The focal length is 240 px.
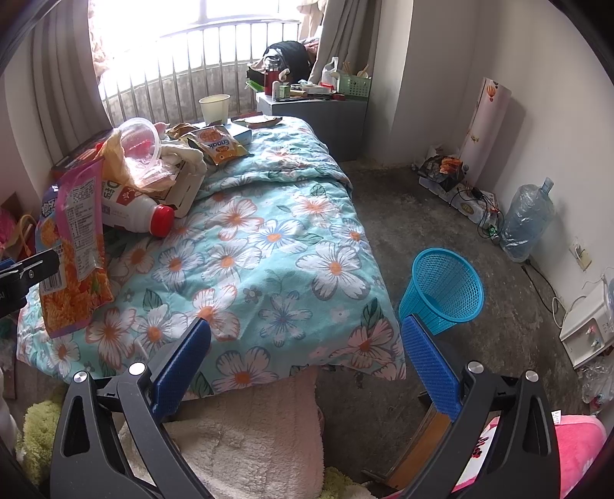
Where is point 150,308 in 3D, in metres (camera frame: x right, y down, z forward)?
(-0.166, 0.060, 0.211)

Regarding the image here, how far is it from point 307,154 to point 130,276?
0.353 meters

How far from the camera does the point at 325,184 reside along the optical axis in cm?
35.9

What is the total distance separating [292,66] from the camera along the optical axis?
1.229 meters

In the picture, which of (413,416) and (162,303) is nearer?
(162,303)

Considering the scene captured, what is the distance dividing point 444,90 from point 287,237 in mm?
1559

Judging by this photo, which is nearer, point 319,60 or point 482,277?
point 482,277

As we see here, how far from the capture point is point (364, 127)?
1.381 meters

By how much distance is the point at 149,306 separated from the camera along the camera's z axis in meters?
0.213

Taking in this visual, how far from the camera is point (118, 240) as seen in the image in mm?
266

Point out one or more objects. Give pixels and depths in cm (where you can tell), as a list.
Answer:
- grey cabinet (322,114): 110.9 cm
- pink bag (80,222)
- paper cup (214,107): 44.5 cm
- orange snack packet (217,143): 35.5 cm
- bottle (134,212): 24.1 cm
- water jug (525,219)

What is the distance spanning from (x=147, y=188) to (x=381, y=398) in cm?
74.5

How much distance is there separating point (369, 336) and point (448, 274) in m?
0.626

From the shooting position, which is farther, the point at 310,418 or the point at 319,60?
the point at 319,60

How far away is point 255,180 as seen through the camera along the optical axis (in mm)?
341

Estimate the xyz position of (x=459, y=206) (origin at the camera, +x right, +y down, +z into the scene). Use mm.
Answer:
(895, -271, 1136)

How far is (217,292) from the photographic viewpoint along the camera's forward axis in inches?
9.02

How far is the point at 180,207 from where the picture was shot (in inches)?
11.75
